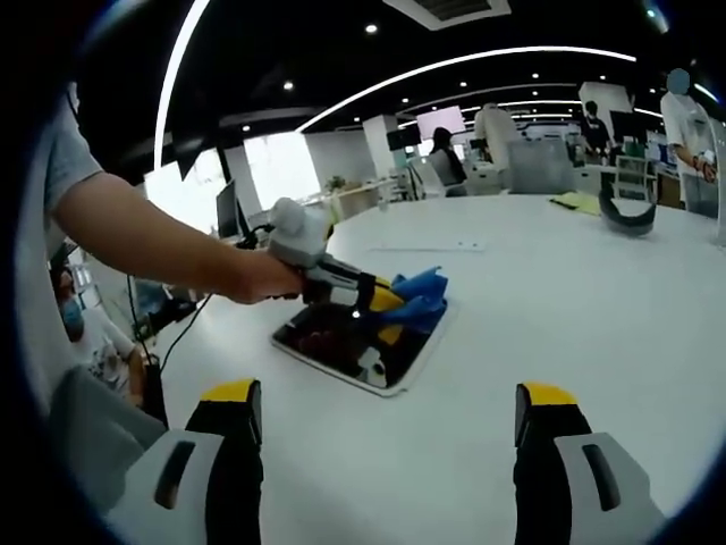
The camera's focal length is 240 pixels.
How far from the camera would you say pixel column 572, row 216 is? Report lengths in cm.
The depth is 48.6 centimeters.
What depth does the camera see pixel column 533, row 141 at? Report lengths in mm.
It's roughly 1124 millimeters from the lens.
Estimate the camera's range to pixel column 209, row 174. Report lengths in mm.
Approximately 3393 millimeters.
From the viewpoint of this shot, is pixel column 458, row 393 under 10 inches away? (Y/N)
Y
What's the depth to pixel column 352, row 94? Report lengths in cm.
I'd estimate 360.7 centimeters.
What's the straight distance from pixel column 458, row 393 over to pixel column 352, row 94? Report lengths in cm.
My estimate is 503.6 centimeters.
